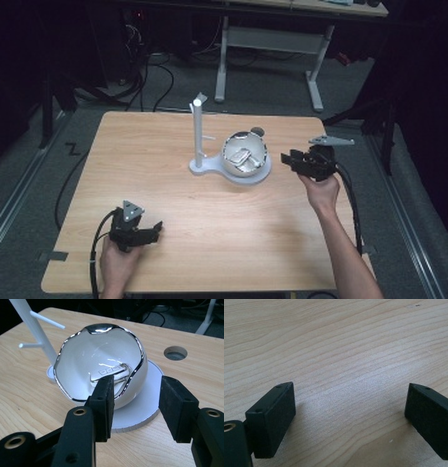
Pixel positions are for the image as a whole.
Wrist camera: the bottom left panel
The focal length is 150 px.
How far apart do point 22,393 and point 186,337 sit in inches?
15.39

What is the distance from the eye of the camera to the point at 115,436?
0.233m

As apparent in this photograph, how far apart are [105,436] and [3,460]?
4.2cm

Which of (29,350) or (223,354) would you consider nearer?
(223,354)

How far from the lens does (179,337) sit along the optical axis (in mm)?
355

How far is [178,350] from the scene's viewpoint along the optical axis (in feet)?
1.114

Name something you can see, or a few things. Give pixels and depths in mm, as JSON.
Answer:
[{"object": "bowl", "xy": [92, 365], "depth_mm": 275}]

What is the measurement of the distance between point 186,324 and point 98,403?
65.99 inches

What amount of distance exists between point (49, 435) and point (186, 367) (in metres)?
0.289

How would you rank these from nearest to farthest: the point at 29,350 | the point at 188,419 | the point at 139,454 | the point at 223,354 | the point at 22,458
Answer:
the point at 22,458
the point at 188,419
the point at 139,454
the point at 223,354
the point at 29,350

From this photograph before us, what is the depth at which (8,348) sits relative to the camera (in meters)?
0.472

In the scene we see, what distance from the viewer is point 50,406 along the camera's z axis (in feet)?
0.976

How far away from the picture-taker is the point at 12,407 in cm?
31.6

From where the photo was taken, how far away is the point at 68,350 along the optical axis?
0.248 meters

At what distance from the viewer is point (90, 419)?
66 millimetres

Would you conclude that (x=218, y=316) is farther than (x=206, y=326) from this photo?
Yes

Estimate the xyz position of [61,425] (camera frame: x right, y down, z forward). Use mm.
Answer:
(-85, 72, 266)

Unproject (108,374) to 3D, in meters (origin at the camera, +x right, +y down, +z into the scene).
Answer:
(-0.005, -0.015, 0.256)
